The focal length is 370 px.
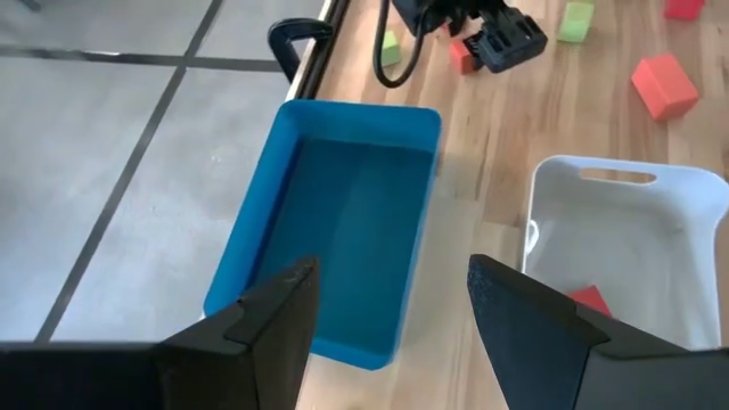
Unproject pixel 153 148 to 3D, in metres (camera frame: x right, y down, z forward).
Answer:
(-1.003, -0.281, 1.718)

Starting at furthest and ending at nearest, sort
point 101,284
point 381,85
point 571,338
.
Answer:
point 101,284 → point 381,85 → point 571,338

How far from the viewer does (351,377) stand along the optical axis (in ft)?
1.161

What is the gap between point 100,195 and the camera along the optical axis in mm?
1679

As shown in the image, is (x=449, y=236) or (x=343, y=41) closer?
(x=449, y=236)

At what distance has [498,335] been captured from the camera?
87mm

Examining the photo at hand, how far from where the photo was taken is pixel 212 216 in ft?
4.892

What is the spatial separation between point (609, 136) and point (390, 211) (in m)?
0.247

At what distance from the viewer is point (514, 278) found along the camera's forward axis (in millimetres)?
86

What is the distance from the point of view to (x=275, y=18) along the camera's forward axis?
1.878 m

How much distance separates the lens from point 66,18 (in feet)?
7.617

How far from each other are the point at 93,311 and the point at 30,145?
112.8 cm

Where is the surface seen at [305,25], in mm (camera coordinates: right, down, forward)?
(-84, -250, 502)

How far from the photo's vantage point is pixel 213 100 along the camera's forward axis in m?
1.751

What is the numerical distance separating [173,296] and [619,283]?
1453 millimetres

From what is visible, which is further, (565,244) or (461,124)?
(461,124)

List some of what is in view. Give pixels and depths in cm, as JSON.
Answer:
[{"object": "blue bin", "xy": [341, 228], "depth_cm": 41.6}]

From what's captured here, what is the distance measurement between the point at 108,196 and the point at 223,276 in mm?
1665
